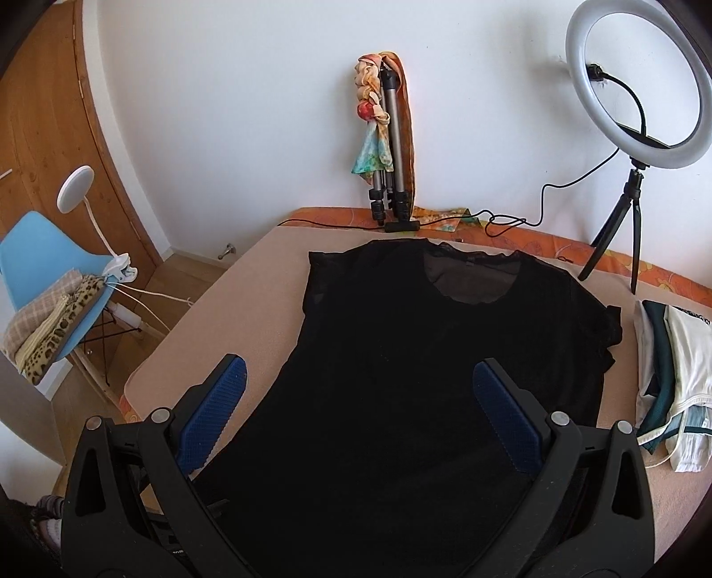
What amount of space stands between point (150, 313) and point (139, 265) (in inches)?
13.42

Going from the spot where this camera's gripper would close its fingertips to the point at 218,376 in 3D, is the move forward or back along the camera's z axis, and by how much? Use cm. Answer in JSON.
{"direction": "back", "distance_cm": 4.3}

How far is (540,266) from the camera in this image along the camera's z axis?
1.223 ft

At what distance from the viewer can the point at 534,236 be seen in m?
0.45

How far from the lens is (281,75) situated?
1.491 ft

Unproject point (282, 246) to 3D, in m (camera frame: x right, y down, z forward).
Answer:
(-0.159, -0.071, 0.558)

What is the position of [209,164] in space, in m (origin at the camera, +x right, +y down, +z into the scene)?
(-0.494, -0.386, 0.757)

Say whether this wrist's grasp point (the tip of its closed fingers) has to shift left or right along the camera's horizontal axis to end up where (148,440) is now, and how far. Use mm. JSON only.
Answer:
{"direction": "left", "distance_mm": 59}

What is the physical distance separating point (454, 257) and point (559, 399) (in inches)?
10.92

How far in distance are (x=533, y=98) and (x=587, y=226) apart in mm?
264

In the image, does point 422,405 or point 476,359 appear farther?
point 476,359

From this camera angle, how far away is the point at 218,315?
0.43 m

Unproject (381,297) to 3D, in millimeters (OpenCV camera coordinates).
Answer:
(32, 23, 380)

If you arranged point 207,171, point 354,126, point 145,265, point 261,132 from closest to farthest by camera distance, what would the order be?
point 354,126
point 261,132
point 207,171
point 145,265

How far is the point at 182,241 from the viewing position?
50.31 inches

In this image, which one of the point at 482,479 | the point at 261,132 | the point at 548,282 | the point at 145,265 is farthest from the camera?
the point at 145,265

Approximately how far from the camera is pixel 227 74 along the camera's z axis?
48.7 cm

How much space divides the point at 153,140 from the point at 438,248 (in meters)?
1.18

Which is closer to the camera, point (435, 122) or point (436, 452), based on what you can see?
point (436, 452)

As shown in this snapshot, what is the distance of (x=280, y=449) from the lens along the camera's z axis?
24.2 cm

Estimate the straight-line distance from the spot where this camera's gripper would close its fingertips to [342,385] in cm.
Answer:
18.3

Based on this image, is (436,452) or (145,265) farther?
(145,265)

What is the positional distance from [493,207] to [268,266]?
45.5cm

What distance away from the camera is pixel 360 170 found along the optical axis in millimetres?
466

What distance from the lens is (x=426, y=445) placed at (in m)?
0.23

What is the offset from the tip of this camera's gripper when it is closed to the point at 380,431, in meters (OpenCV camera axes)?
(0.021, 0.115, 0.116)

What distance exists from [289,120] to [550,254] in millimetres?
605
